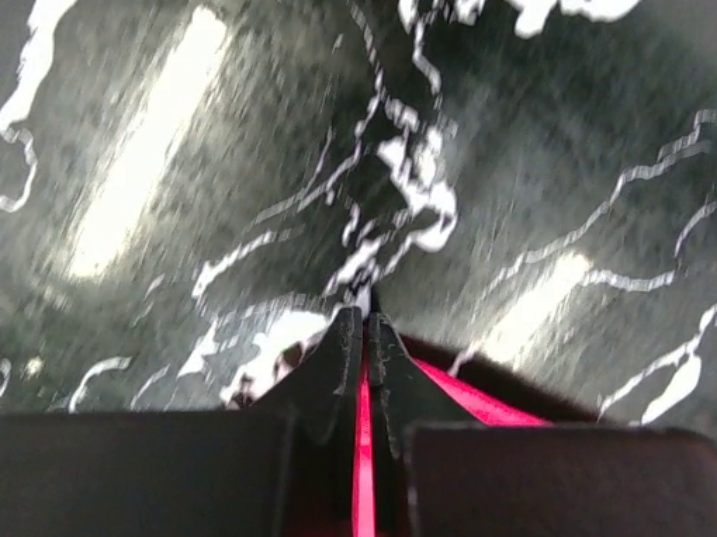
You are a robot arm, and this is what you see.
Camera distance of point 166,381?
0.161 meters.
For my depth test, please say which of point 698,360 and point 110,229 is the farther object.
Point 698,360.
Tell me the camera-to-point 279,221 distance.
0.141 meters.
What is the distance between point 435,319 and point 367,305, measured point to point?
0.020 meters.
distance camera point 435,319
0.155 meters.
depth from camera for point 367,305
0.153 meters.
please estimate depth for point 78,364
0.157 meters.
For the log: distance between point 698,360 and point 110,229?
0.174 meters.
